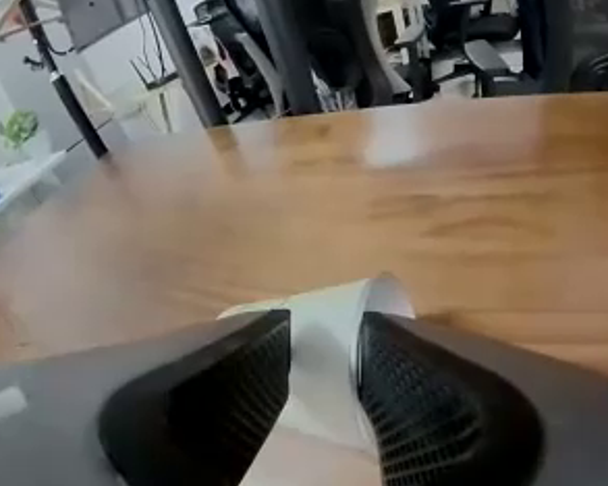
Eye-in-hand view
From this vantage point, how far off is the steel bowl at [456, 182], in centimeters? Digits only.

No steel bowl in view

